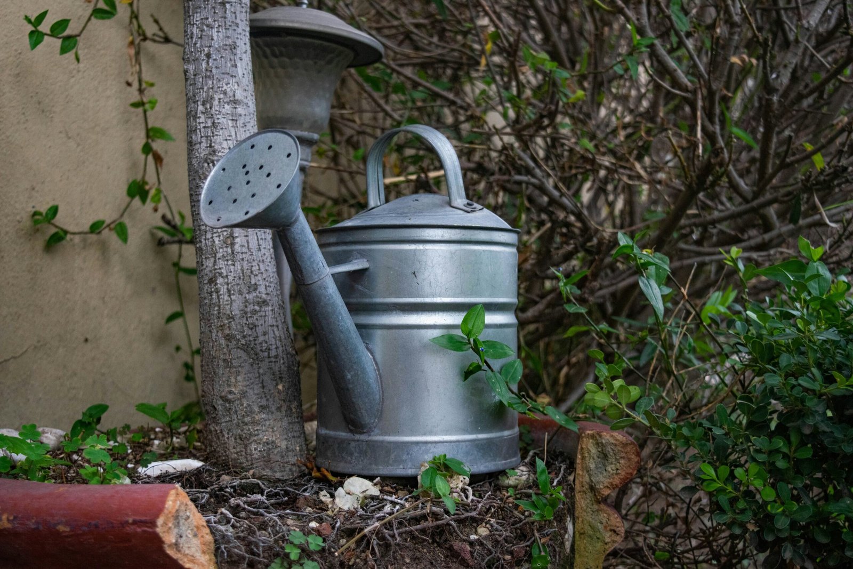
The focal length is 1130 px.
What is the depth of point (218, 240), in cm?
129.8
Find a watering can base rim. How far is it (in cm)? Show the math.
Location: (416, 452)
Edge pixels: (316, 456), (518, 450)
Size in the image = sqrt((518 - 316)^2 + (456 - 450)^2) = 202 px
True size ≈ 22.5 cm
Distance from the camera = focal length * true size / size in the image = 1130 * 22.5 / 202 = 125.9 cm
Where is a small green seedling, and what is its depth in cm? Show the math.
Location: (491, 375)
Edge pixels: (459, 327), (575, 431)
Size in the image = sqrt((575 - 459)^2 + (431 - 327)^2) = 156 px
True size ≈ 17.0 cm
Distance from the camera = focal length * true size / size in the image = 1130 * 17.0 / 156 = 123.1 cm
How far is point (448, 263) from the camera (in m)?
1.259
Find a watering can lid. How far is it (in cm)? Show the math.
Location: (421, 216)
Edge pixels: (318, 230), (517, 230)
Size in the image = 517 - 318 = 199 px
True size ≈ 22.8 cm
Distance from the camera = focal length * true size / size in the image = 1130 * 22.8 / 199 = 129.5 cm
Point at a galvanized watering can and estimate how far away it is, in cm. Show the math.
Location: (388, 306)
Edge pixels: (288, 132), (477, 473)
Size in the image = sqrt((477 - 288)^2 + (473 - 132)^2) = 390 px
True size ≈ 43.3 cm
Distance from the camera = focal length * true size / size in the image = 1130 * 43.3 / 390 = 125.5 cm
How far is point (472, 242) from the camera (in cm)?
127.5
